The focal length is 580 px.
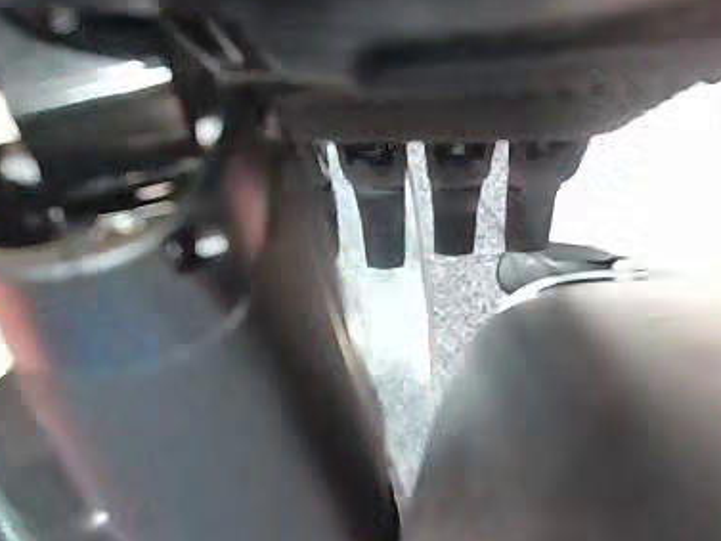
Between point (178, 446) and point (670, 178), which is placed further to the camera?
point (670, 178)

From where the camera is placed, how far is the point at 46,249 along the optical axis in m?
0.063

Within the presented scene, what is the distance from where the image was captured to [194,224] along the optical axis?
0.064 m

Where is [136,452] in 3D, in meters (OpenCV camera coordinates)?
(-0.030, 0.025, 0.078)

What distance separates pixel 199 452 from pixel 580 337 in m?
0.085

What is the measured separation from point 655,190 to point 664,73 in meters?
0.556

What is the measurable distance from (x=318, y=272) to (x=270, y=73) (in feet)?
0.089

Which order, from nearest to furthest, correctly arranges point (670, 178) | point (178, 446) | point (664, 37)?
1. point (664, 37)
2. point (178, 446)
3. point (670, 178)

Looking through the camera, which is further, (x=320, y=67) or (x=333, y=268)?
(x=333, y=268)

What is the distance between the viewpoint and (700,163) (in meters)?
0.532

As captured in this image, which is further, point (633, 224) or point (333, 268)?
point (633, 224)

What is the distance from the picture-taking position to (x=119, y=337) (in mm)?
67

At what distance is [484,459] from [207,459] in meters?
0.055

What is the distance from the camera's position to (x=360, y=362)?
97mm

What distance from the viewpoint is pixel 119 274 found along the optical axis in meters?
0.063

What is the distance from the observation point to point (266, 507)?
3.34 inches

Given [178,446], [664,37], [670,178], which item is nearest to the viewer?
[664,37]

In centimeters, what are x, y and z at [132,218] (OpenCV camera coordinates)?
(-2.4, -0.5, 6.3)

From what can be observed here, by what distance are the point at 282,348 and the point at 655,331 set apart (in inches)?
3.37

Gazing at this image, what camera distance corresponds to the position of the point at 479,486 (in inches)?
4.07

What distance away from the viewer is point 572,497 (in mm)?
90

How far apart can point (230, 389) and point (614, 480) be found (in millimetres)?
63

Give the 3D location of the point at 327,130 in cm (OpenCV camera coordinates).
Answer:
(-0.4, -1.8, 7.6)
